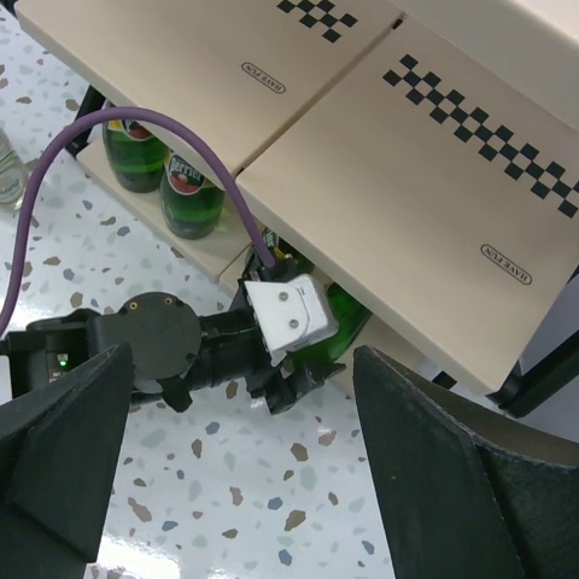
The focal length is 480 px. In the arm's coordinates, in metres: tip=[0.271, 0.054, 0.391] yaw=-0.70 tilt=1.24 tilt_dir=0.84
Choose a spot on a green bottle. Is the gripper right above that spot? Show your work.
Green bottle: pixel (135, 151)
Going straight down, the gripper lands at: (217, 441)
Error right in the image: about -0.091 m
Error up in the image: about 0.275 m
Image right, in the arm's axes = (cos(yaw), sin(yaw)) = (cos(-0.70), sin(-0.70)) = (0.765, -0.644)
Image up, in the arm's axes = (-sin(yaw), cos(yaw)) = (0.644, 0.765)
Move = error right * image right + error up * image up = -0.091 * (0.765, -0.644) + 0.275 * (0.644, 0.765) = (0.107, 0.269) m
Goal = tip + move = (0.271, 0.054) + (0.107, 0.269) = (0.378, 0.323) m
Distance to move = sqrt(0.107^2 + 0.269^2) = 0.289 m
Lined up (within 0.02 m)? 0.289 >= 0.02, so no
